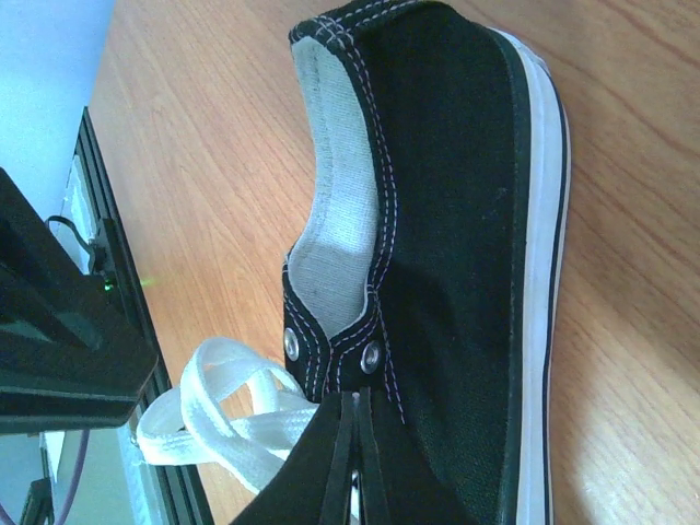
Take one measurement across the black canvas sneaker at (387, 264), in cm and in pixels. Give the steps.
Physical size ~ 8.0 cm
Edges: (286, 260), (559, 273)
Apparent size = sqrt((559 - 286)**2 + (273 - 260)**2) = 273 px
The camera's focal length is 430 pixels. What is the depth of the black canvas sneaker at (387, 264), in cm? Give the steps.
Depth = focal length * physical size / apparent size = 430 * 8.0 / 273 = 12.6 cm
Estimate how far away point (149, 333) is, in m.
0.362
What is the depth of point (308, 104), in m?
0.120
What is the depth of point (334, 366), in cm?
12.0
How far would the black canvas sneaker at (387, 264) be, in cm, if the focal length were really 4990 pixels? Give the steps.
Depth = focal length * physical size / apparent size = 4990 * 8.0 / 273 = 146.2 cm
